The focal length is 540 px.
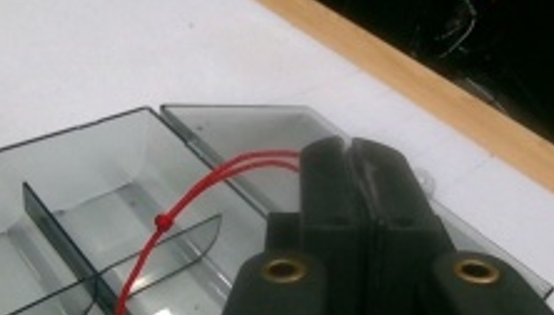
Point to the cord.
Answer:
(165,221)

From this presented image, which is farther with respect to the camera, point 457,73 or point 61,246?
point 457,73

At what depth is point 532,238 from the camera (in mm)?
304

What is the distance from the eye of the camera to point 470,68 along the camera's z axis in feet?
6.40

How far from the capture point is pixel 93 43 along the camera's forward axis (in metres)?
0.38

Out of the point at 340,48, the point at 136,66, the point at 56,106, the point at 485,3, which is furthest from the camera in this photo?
the point at 485,3

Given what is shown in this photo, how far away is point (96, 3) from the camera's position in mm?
426

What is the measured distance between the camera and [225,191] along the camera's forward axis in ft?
0.76

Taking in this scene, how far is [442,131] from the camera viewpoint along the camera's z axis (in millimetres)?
378

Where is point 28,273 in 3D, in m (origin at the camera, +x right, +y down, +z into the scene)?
(-0.102, 0.048, 0.226)

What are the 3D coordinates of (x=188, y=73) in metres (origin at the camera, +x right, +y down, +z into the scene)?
(-0.060, -0.057, 0.373)

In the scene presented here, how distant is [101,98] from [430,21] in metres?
1.63

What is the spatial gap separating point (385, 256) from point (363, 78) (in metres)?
0.35

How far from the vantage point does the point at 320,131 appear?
34.8 cm

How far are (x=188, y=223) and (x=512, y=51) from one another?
70.53 inches

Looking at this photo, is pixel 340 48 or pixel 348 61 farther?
pixel 340 48

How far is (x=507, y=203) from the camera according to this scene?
0.33 metres

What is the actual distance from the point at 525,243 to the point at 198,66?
0.788 feet
